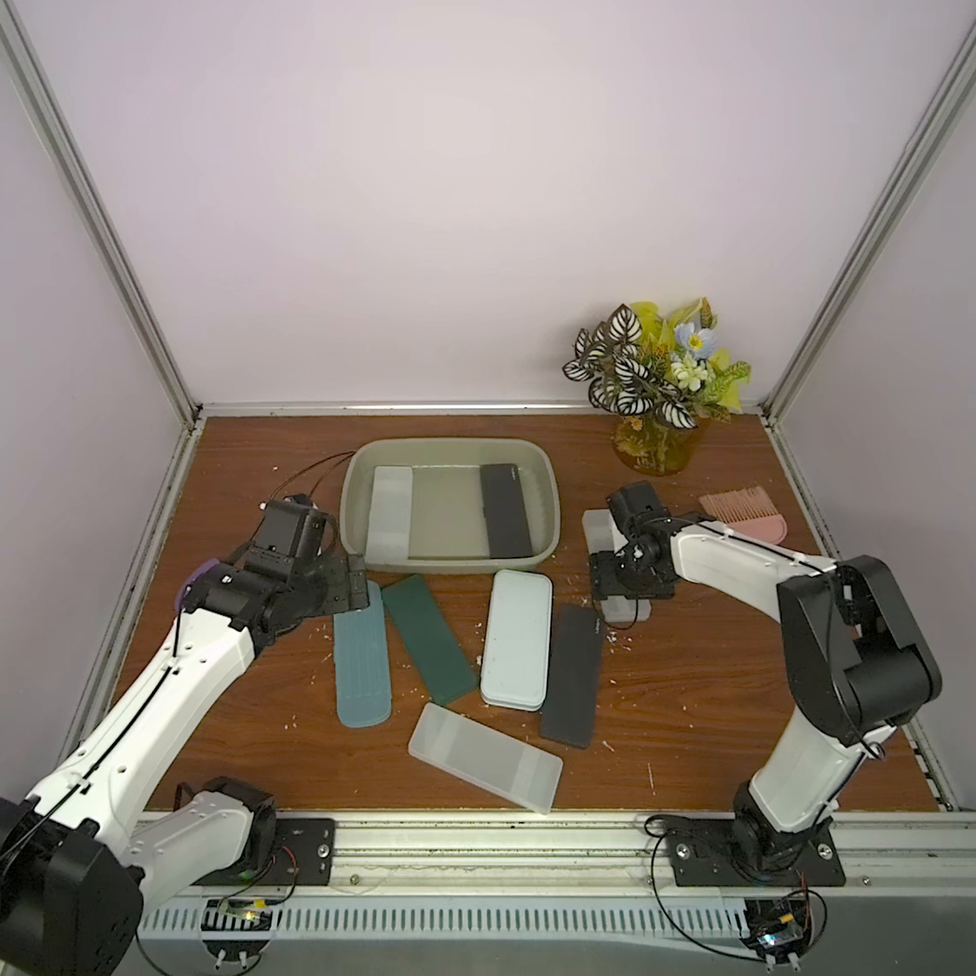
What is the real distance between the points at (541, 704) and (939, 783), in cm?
55.6
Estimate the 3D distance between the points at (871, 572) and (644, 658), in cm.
44.3
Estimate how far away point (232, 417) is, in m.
1.24
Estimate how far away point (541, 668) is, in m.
0.87
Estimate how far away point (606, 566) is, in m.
0.89
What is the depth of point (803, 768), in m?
0.57
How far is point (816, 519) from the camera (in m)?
1.12
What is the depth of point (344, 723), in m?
0.85
